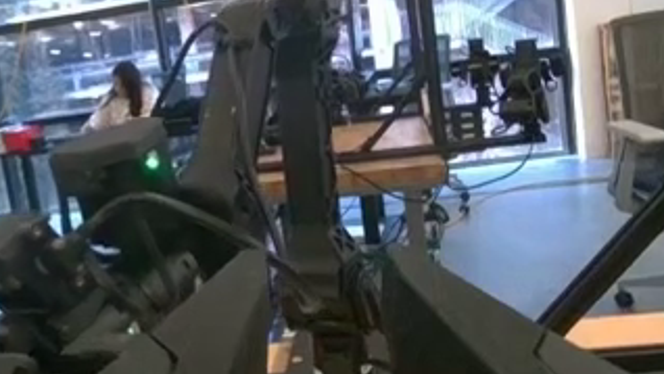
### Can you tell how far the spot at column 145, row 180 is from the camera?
Roughly 38.1 cm from the viewpoint.

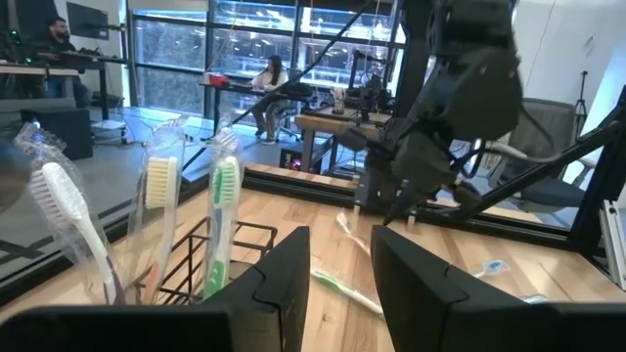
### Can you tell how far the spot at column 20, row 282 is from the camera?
Roughly 31.6 cm from the viewpoint.

